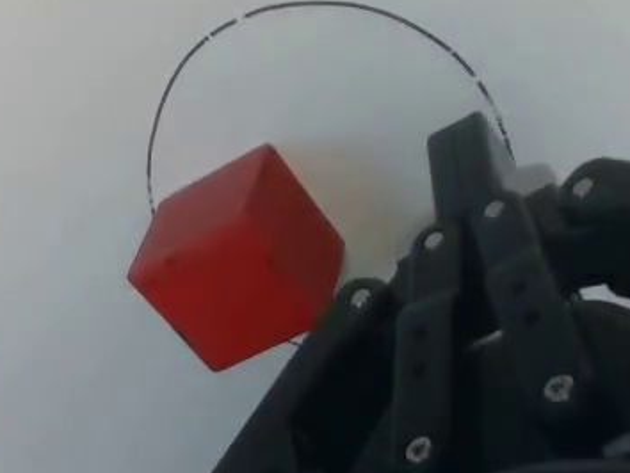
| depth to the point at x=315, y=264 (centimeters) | 37 |
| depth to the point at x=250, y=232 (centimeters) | 34 |
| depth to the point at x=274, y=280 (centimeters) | 35 |
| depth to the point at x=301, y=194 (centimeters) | 38 |
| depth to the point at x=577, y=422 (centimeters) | 13 |
